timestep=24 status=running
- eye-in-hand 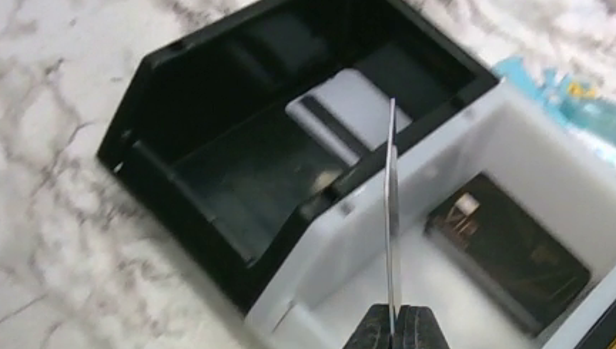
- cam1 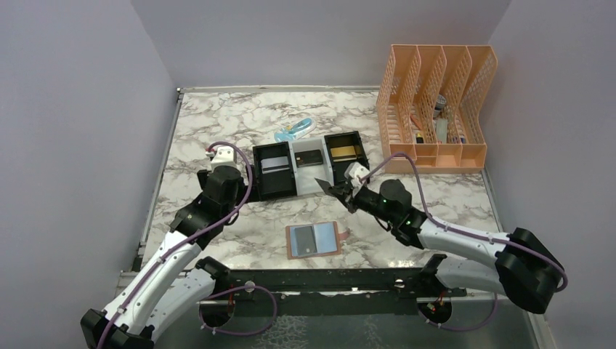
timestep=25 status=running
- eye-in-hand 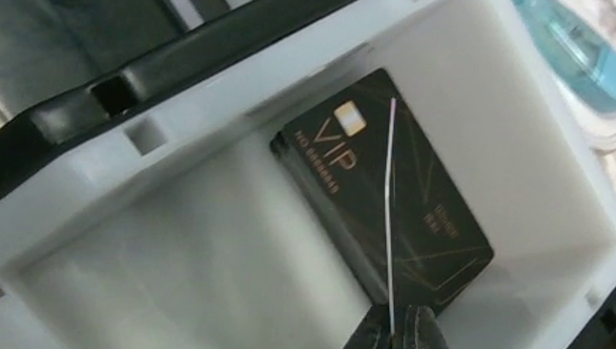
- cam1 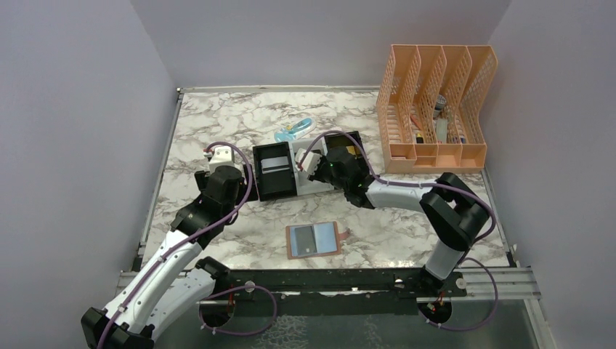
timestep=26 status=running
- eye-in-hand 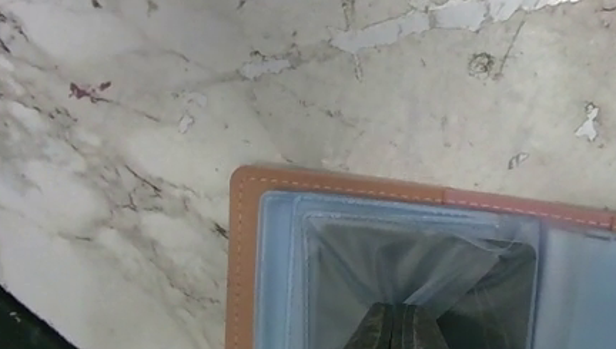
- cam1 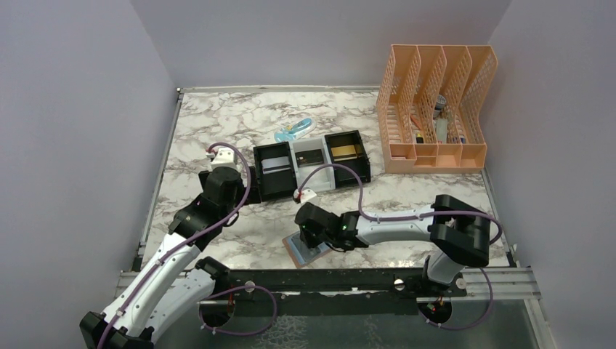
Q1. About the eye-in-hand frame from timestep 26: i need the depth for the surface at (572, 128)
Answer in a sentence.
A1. It's 5.6 in away.

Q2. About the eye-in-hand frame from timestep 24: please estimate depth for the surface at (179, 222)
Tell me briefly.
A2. Maybe 12.7 in.

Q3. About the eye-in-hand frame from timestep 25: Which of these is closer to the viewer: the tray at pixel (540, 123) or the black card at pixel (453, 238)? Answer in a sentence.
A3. The tray is the nearer one.

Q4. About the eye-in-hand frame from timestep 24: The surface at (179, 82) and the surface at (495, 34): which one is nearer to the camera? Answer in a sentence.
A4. It's the surface at (179, 82).

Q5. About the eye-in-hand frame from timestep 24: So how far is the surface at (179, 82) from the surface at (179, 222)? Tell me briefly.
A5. About 2.9 in apart.

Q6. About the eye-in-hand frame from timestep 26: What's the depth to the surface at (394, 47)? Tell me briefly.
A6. 6.3 in or so.

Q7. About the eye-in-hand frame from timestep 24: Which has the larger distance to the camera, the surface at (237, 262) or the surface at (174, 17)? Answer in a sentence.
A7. That's the surface at (174, 17).

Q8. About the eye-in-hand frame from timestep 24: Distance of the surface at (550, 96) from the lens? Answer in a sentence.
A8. It's 16.9 in away.

